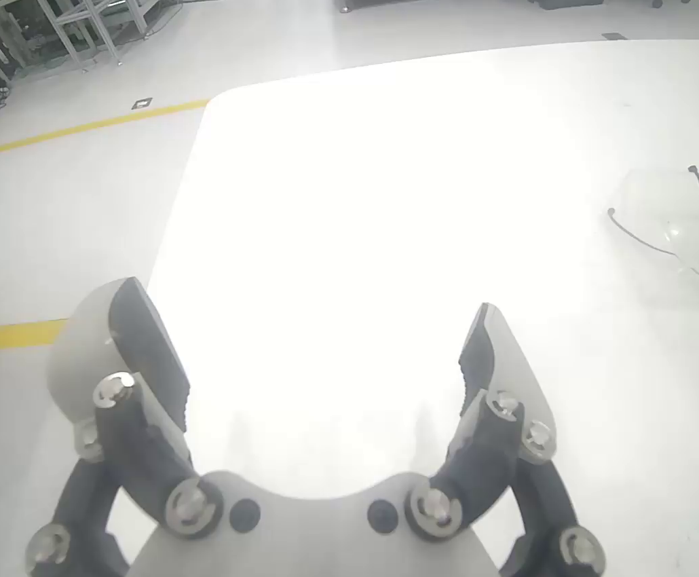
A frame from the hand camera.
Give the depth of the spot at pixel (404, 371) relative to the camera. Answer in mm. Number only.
215

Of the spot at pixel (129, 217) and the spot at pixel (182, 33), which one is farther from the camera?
spot at pixel (182, 33)

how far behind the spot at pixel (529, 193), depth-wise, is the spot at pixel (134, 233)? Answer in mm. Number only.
998

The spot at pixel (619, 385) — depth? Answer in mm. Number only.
203

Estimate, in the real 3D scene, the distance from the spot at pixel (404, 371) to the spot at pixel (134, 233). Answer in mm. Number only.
1484

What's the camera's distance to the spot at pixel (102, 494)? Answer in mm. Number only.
68

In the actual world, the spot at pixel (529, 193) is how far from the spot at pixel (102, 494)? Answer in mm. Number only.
352

